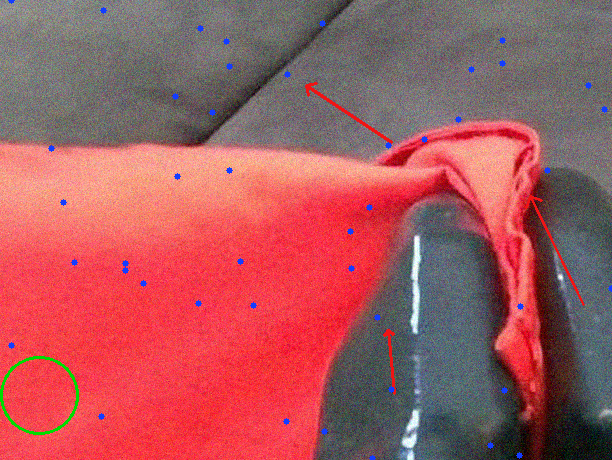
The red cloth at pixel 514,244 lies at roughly 6.9 cm from the camera.
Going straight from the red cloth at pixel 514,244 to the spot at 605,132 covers 45.9 cm.
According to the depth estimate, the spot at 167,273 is 10.8 cm from the camera.
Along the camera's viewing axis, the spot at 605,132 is 48.0 cm out.
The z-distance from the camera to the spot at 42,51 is 57.4 cm.
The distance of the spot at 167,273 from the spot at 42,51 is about 51.9 cm.
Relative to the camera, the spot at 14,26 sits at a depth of 59.2 cm.
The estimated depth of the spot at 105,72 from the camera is 57.4 cm.
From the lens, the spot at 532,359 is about 5.9 cm away.
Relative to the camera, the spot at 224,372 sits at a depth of 10.5 cm.
